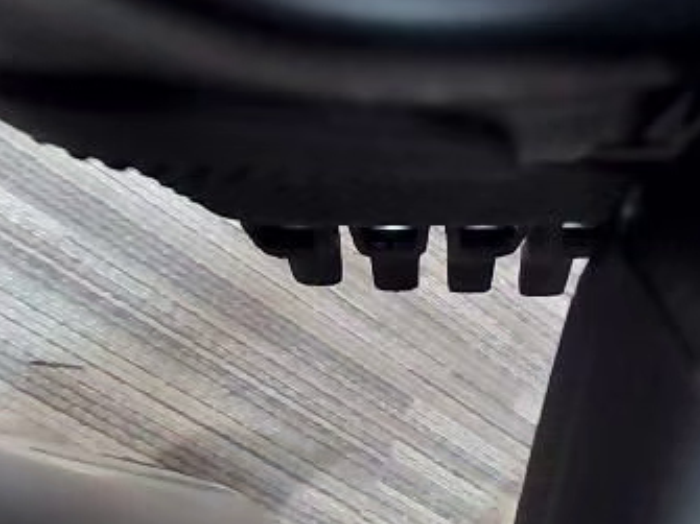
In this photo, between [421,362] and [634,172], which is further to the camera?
[421,362]

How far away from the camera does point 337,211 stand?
2.85 inches

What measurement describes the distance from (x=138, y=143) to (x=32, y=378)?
45.7cm

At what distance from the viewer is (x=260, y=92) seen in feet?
0.167

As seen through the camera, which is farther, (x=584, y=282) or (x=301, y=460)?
(x=301, y=460)

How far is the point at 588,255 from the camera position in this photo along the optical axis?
0.073 meters

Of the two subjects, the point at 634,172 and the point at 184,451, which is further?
the point at 184,451

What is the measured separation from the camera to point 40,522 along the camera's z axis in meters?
0.136

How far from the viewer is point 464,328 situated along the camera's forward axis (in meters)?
0.565

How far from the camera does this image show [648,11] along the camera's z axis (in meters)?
0.040

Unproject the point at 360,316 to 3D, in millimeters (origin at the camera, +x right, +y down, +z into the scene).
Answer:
(8, 46, 538)

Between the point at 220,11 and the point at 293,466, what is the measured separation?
1.557 ft

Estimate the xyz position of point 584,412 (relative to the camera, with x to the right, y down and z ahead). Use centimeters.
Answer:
(2.3, 1.4, 5.7)

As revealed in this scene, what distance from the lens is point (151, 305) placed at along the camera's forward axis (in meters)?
0.494

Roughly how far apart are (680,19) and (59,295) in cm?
49.9

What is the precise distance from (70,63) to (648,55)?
42mm

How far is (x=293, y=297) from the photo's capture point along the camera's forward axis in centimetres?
52.7

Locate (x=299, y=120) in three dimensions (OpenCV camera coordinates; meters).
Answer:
(-0.004, -0.011, 0.053)

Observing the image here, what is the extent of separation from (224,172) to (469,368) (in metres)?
0.513

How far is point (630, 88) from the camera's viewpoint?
0.045 meters

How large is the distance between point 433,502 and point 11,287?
1.168 feet

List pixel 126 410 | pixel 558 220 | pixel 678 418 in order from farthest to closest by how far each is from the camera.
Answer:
1. pixel 126 410
2. pixel 558 220
3. pixel 678 418

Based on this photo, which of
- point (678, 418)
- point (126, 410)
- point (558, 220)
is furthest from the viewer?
point (126, 410)
